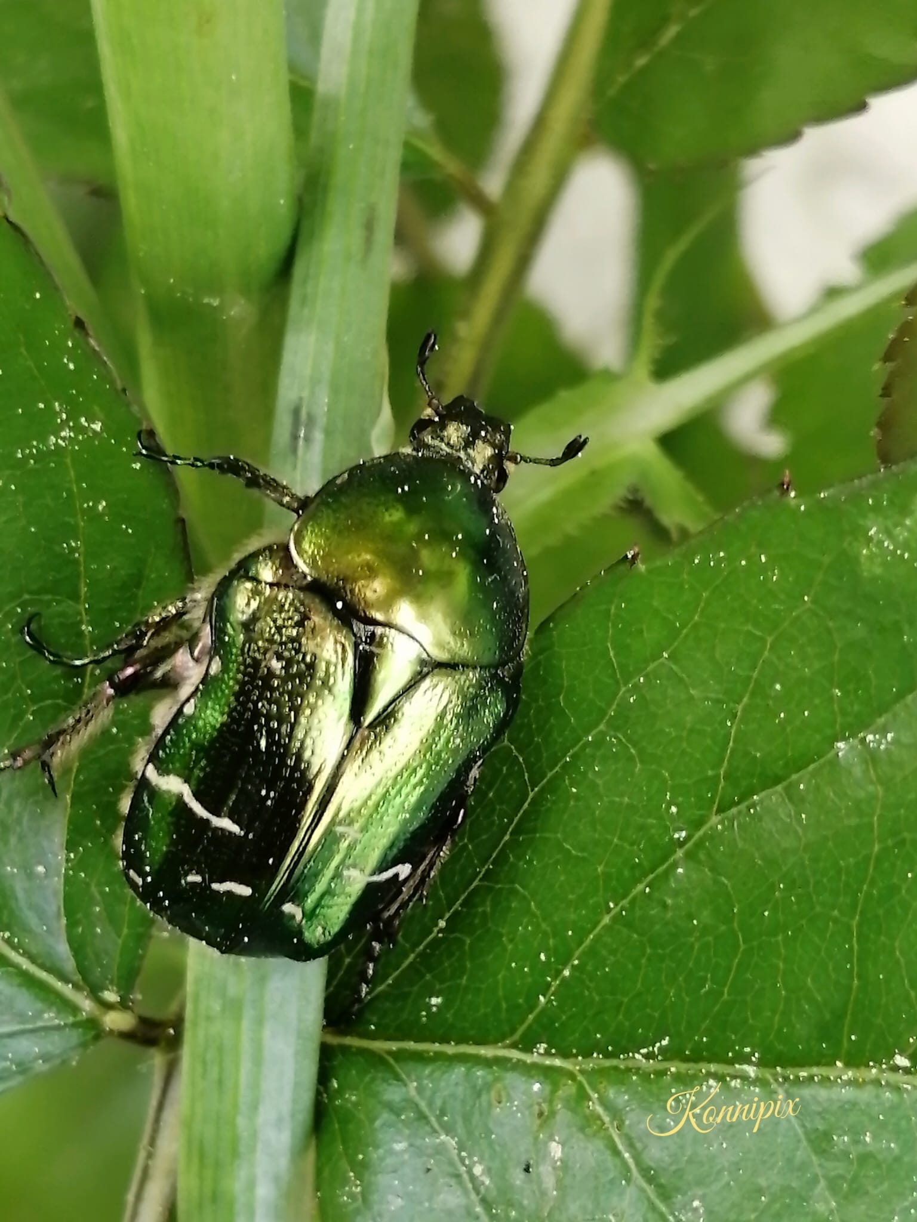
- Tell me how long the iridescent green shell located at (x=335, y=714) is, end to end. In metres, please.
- 0.016 metres
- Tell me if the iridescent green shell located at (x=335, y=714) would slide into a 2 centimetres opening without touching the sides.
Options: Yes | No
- Yes
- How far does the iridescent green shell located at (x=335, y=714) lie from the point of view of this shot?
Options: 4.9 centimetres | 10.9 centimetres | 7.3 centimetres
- 4.9 centimetres
